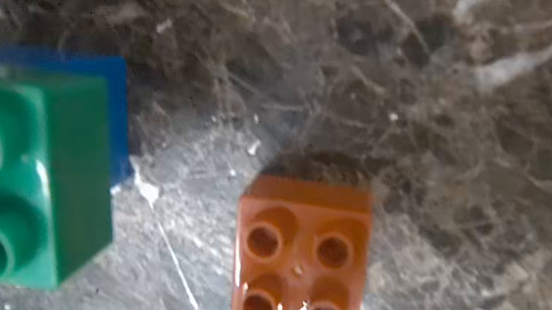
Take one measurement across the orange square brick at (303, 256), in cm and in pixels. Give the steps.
True size ≈ 3.1 cm
Opposite edges: (237, 248), (366, 264)
Size in pixels = √((366 - 237)² + (264 - 248)²) = 130 px
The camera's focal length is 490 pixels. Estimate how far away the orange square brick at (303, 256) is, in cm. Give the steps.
Depth = focal length × true size / size in pixels = 490 × 3.1 / 130 = 11.7 cm
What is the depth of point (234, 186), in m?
0.135
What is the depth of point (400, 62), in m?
0.120
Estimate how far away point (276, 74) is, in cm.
12.5
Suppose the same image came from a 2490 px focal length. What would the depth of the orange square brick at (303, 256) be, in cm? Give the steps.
Depth = focal length × true size / size in pixels = 2490 × 3.1 / 130 = 59.4 cm
